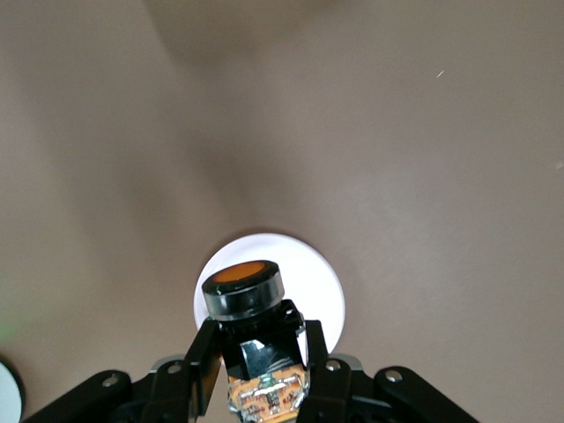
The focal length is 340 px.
Please tell me the depth of the spot at pixel (98, 308) as seen from the camera. Answer in a sentence.
Answer:
It's 18.1 in away.
Need the farther of the spot at pixel (259, 285) and the spot at pixel (382, 216) from the camera. Answer in a sentence.
Answer:
The more distant is the spot at pixel (382, 216).
is the spot at pixel (548, 342) closer than 21 in to the camera
Write 1 for yes and 0 for no.
Answer:
1
Estimate the camera's range to the spot at pixel (483, 19). Answer in a sentence.
Answer:
It's 14.8 in away.
Give me the direct distance from the spot at pixel (382, 216) to the spot at pixel (98, 308). Tell me briefly.
Answer:
Best guess: 15.5 in.
What is the depth value of the spot at pixel (99, 55)? Tell me briefly.
Answer:
About 16.9 in from the camera.
How far away from the viewer does the spot at pixel (369, 357) sit? Answer in a sentence.
Answer:
I'd say 16.6 in.
